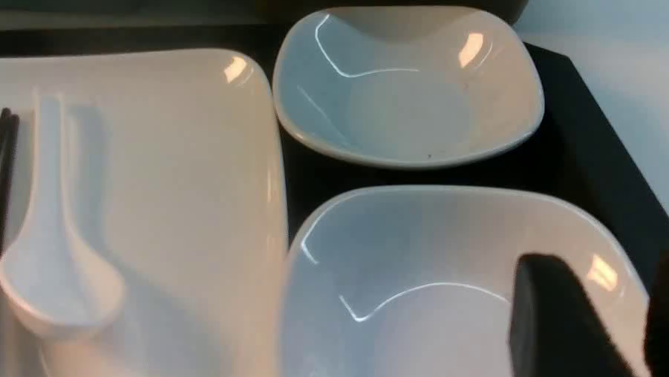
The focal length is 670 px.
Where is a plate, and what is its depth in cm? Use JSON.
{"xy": [177, 181], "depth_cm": 30.7}
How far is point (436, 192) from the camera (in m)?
0.269
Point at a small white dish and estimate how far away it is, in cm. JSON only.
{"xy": [408, 85], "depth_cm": 36.9}
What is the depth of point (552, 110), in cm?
32.2
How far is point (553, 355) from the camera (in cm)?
8.5
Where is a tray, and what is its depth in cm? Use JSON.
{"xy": [573, 163], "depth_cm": 30.0}
